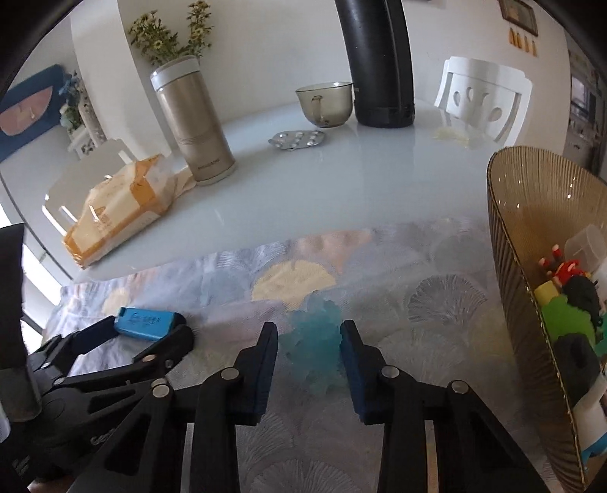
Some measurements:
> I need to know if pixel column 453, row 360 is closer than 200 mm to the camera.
Yep
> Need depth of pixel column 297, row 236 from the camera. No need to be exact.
Roughly 19 cm
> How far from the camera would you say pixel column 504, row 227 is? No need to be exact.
Roughly 6 cm
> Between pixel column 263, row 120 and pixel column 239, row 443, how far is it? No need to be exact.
Roughly 66 cm
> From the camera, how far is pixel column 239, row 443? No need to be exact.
Roughly 10 cm
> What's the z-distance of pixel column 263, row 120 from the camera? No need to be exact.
Roughly 53 cm
